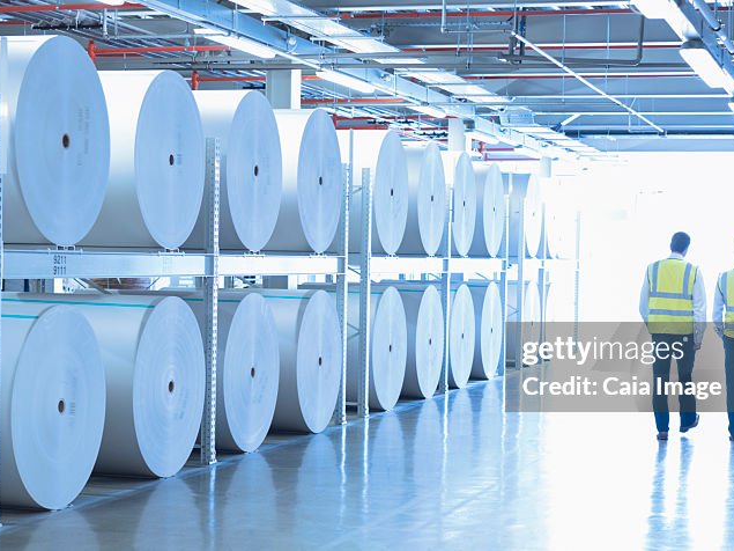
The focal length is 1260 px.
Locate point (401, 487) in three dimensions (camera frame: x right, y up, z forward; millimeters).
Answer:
(227, -1387, 8216)

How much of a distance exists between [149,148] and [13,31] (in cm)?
814

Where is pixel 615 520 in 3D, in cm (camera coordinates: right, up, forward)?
(144, -142, 728)

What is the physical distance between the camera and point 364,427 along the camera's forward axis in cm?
1117

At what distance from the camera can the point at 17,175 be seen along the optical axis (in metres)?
6.52

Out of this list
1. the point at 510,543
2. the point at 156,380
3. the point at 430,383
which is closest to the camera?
the point at 510,543

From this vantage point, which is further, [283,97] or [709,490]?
[283,97]

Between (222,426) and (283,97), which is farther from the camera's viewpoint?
(283,97)

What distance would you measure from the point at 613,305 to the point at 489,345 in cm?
1026

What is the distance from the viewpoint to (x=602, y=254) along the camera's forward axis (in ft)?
89.0

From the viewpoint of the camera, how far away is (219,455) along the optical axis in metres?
9.53

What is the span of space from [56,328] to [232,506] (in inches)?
59.9

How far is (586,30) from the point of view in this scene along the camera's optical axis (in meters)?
13.8

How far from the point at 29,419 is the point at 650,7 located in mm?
4622

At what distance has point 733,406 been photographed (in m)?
10.8

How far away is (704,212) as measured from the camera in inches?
1029

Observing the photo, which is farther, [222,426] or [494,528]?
[222,426]

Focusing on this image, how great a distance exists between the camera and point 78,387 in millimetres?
7167

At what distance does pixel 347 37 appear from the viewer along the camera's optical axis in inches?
458

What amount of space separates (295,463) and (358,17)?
6552 millimetres

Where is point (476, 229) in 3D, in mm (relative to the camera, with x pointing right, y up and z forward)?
(1376, 572, 15728)

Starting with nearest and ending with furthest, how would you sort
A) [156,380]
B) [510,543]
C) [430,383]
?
[510,543] < [156,380] < [430,383]

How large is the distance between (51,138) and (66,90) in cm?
30
